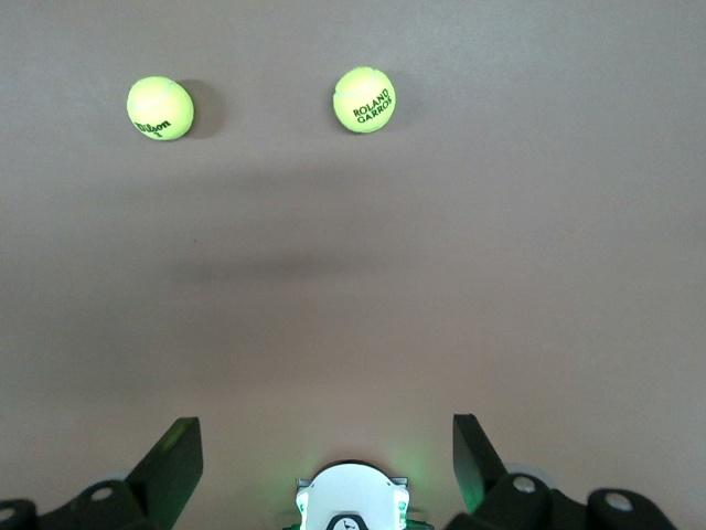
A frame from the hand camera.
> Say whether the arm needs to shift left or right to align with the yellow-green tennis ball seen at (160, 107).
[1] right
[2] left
2
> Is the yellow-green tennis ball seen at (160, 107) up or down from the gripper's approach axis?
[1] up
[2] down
1
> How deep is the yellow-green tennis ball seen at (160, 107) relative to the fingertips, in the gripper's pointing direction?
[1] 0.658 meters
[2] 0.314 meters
2
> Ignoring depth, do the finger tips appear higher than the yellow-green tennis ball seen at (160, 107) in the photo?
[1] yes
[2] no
2
